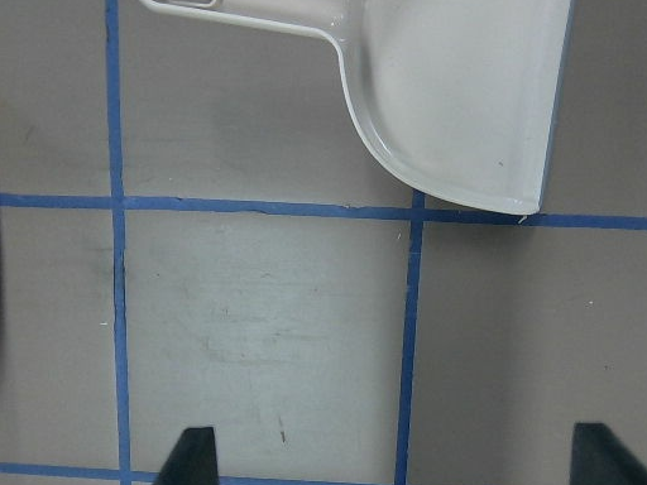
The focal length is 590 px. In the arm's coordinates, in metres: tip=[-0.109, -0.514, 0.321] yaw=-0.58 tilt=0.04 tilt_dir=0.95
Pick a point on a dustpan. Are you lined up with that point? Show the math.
Dustpan: at (449, 67)
Where the gripper would land: (374, 267)
Offset right in the picture ~ 0.058 m
Offset up in the picture ~ 0.152 m
Picture right, in the arm's axes = (cos(yaw), sin(yaw)) = (cos(-0.58), sin(-0.58)) = (0.836, -0.548)
Picture up, in the arm's axes = (-sin(yaw), cos(yaw)) = (0.548, 0.836)
Move = offset right * picture right + offset up * picture up = 0.058 * (0.836, -0.548) + 0.152 * (0.548, 0.836) = (0.132, 0.095) m
Target = tip + move = (-0.109, -0.514) + (0.132, 0.095) = (0.023, -0.419) m
Distance to move = sqrt(0.132**2 + 0.095**2) = 0.163 m
Lined up (within 0.02 m)? 0.163 >= 0.02, so no
